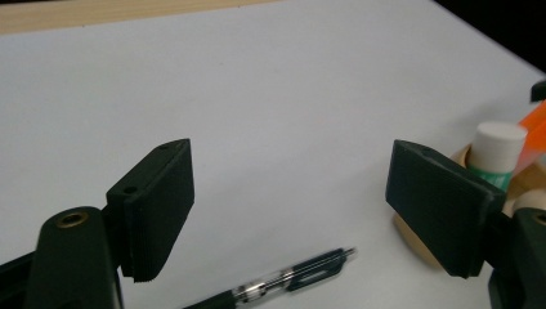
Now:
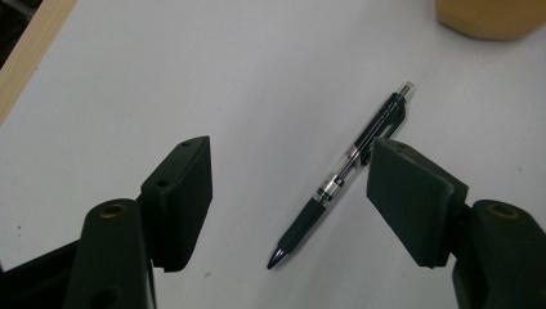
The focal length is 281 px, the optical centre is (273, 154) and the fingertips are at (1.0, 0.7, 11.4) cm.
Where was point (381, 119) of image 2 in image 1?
[322, 261]
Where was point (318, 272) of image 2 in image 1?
out of view
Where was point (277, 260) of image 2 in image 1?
out of view
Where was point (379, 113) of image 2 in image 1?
[322, 256]
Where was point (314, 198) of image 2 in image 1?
[232, 292]
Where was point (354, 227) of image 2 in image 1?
out of view
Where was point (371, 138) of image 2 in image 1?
[308, 271]
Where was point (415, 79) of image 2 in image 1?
[359, 249]
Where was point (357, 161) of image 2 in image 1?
[286, 283]
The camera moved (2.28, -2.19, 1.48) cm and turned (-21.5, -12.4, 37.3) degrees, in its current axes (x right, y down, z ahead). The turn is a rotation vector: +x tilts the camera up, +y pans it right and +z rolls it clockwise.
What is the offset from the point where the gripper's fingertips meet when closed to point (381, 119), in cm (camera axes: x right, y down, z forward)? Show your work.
In image 1: (322, 261)
Lens distortion: small
Corrected for the turn = (322, 261) rotated by (21.5, 12.4, -37.3) degrees = (405, 89)
Parallax in y = 89 − 119 = -30 px
Pixels from centre = 89 − 154 = -65 px
Depth = (focal length × move down − pixels from centre × move ahead) / parallax = (281 × (-2.19) − (-65) × 1.48) / (-30) = (-615.39 − (-96.2)) / (-30) = -519.19 / (-30) = 17.3 cm
Right of the camera = (x − centre x) × depth / focal length = (381 − 273) × 17.3 / 281 = 6.6 cm
Down from the camera = (y − centre y) × depth / focal length = (119 − 154) × 17.3 / 281 = -2.2 cm
Offset = (right, down, depth) − fingertips = (6.6, -2.2, 17.3) − (1.0, 0.7, 11.4) = (5.6, -2.9, 5.9) cm
Between the fingers? no
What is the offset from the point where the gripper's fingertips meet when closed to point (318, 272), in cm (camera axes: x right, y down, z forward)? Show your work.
In image 1: out of view, so can't triangulate
Depth ≈ 17.8 cm
Right of the camera = (x − centre x) × depth / focal length = (318 − 273) × 17.8 / 281 = 2.9 cm
Down from the camera = (y − centre y) × depth / focal length = (272 − 154) × 17.8 / 281 = 7.5 cm
Offset = (right, down, depth) − fingertips = (2.9, 7.5, 17.8) − (1.0, 0.7, 11.4) = (1.9, 6.8, 6.4) cm
Between the fingers? no
